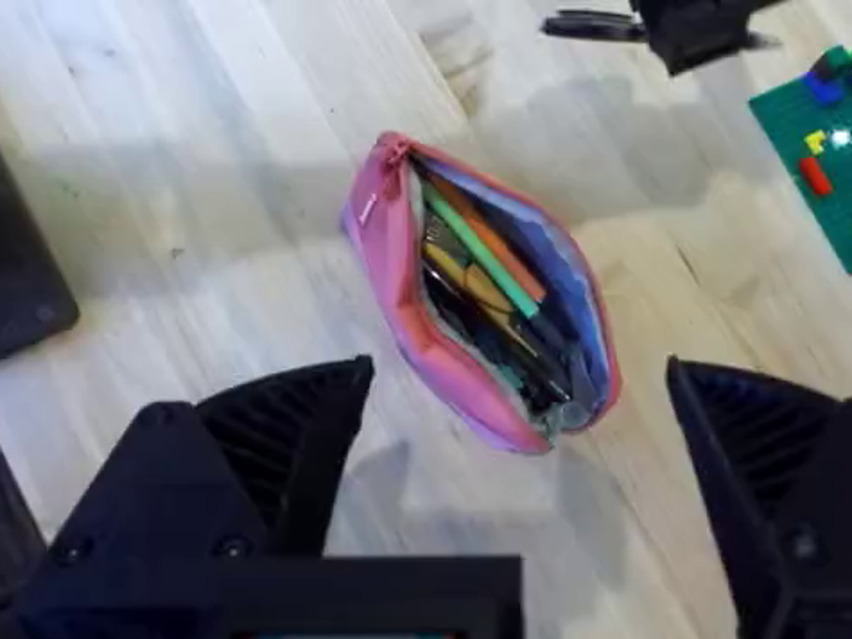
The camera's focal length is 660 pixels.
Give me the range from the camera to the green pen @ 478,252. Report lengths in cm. approx. 41.5 centimeters
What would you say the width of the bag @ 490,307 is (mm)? approx. 117 millimeters
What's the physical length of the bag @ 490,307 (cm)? approx. 21.4 centimeters
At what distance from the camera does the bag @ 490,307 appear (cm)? approx. 42.2 centimeters
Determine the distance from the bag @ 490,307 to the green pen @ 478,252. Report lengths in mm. approx. 37 millimeters
